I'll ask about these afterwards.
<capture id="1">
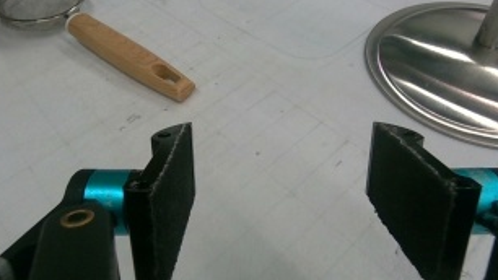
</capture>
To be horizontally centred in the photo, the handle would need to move right.
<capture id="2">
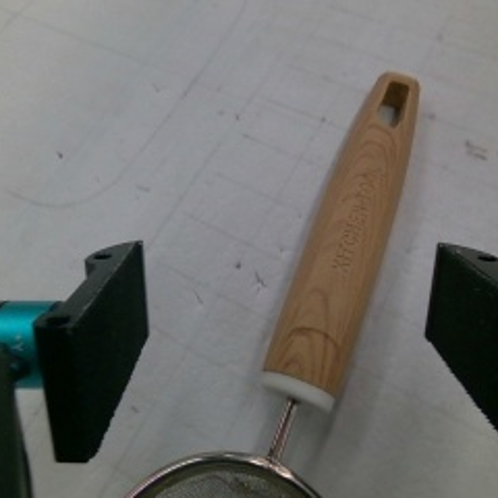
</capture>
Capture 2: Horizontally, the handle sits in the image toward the right.
